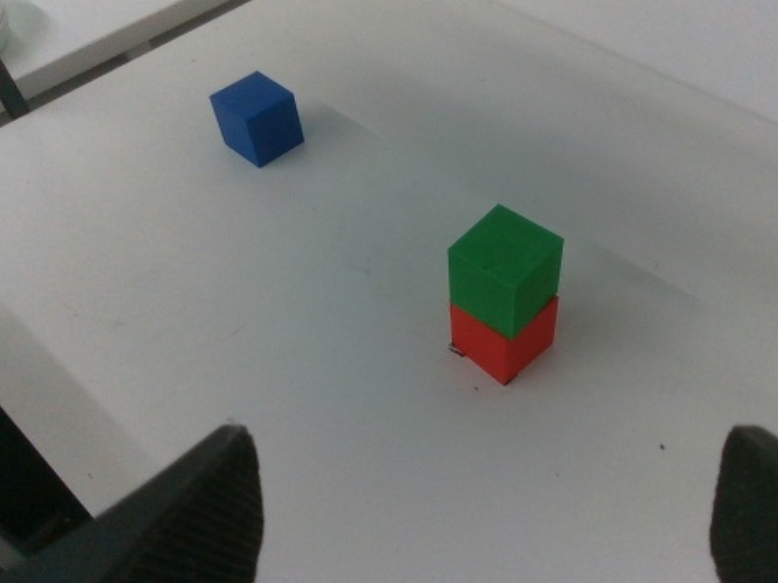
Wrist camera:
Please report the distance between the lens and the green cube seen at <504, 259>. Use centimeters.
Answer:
42.8
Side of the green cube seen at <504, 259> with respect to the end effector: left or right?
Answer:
right
